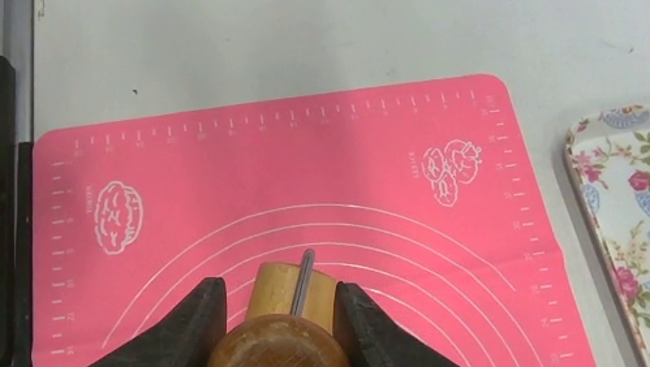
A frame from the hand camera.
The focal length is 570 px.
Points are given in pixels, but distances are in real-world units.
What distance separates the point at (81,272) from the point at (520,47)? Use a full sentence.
The segment joining the point at (81,272) and the point at (520,47) has a length of 0.315m.
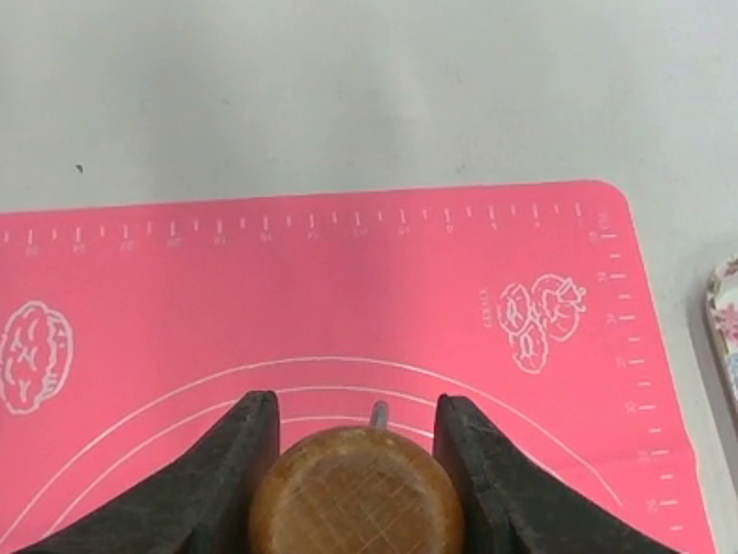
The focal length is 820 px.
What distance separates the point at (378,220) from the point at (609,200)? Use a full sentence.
The segment joining the point at (378,220) and the point at (609,200) has a length of 0.104m.
